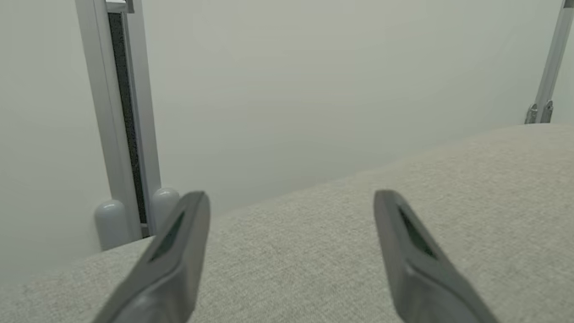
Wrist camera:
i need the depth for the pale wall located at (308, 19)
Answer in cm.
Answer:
61.9 cm
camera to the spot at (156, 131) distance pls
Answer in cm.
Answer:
55.5 cm
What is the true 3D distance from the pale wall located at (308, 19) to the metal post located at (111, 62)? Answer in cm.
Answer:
28.4 cm
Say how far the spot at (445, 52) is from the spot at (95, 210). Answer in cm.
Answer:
68.5 cm
